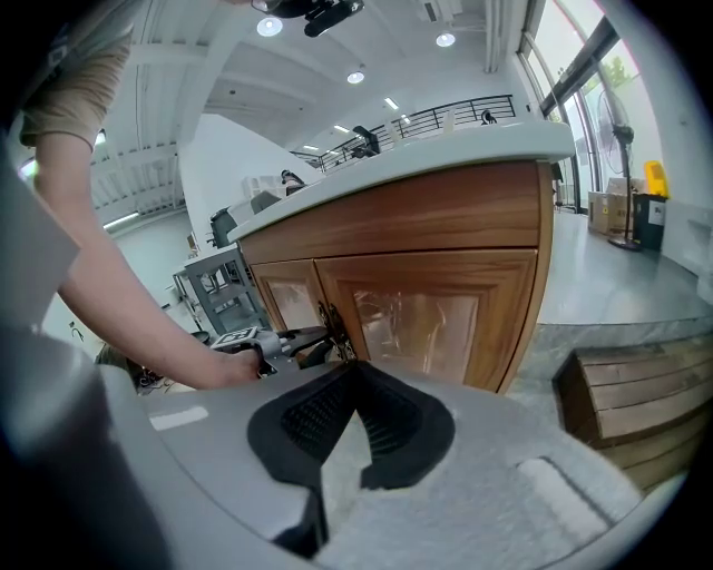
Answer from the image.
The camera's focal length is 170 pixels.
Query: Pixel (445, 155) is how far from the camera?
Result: 0.106 m.
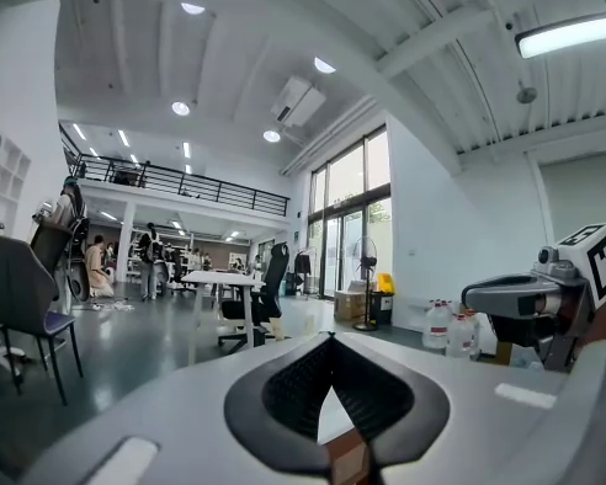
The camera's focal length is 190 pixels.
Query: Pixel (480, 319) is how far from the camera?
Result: 1.663 m.
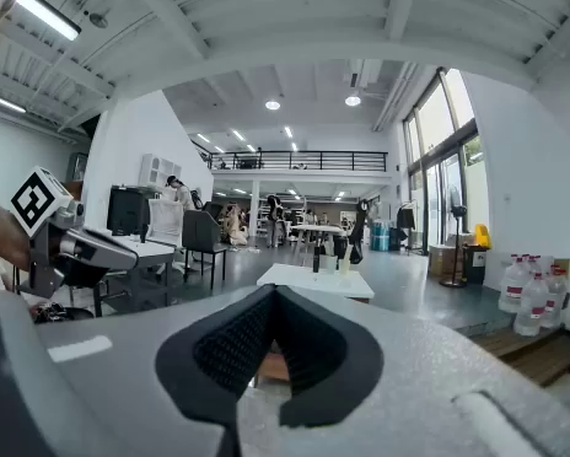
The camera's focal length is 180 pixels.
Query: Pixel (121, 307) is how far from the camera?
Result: 1.286 m.
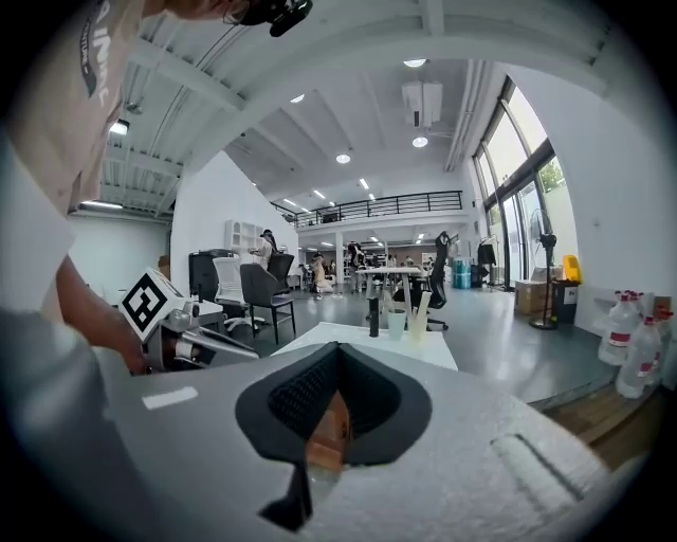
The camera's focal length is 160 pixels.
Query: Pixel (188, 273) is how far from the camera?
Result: 1.929 m.
